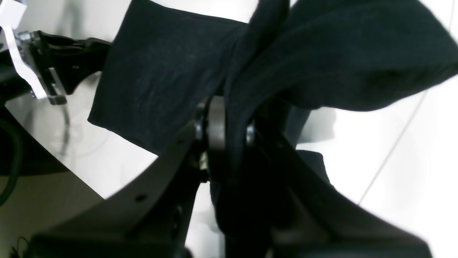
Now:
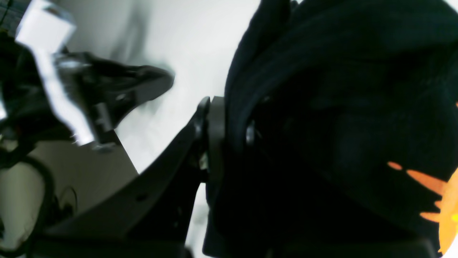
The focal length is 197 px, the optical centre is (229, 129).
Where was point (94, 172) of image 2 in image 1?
[35, 217]
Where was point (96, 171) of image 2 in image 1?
[37, 216]
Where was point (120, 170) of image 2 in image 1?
[67, 204]
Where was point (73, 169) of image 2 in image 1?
[9, 223]
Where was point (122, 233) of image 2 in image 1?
on the gripper
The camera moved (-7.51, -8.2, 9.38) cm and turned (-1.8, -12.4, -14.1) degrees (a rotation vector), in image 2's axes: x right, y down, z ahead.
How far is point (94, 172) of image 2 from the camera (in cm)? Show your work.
In image 1: (35, 217)
Lens distortion: small
Corrected for the turn = (35, 217) rotated by (1.8, 12.4, 14.1) degrees = (95, 160)
Parallax in y = 160 − 172 = -12 px
Pixels from centre = 160 − 129 = 31 px
Depth = (focal length × move down − pixels from centre × move ahead) ÷ parallax = (197 × (-8.2) − 31 × 9.38) ÷ (-12) = (-1615.4 − 290.78) ÷ (-12) = -1906.18 ÷ (-12) = 158.8 cm
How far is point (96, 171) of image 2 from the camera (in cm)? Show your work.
In image 1: (37, 216)
Lens distortion: small
Corrected for the turn = (37, 216) rotated by (1.8, 12.4, 14.1) degrees = (96, 159)
Parallax in y = 159 − 171 = -12 px
Pixels from centre = 159 − 129 = 30 px
Depth = (focal length × move down − pixels from centre × move ahead) ÷ parallax = (197 × (-8.2) − 30 × 9.38) ÷ (-12) = (-1615.4 − 281.4) ÷ (-12) = -1896.8 ÷ (-12) = 158.1 cm
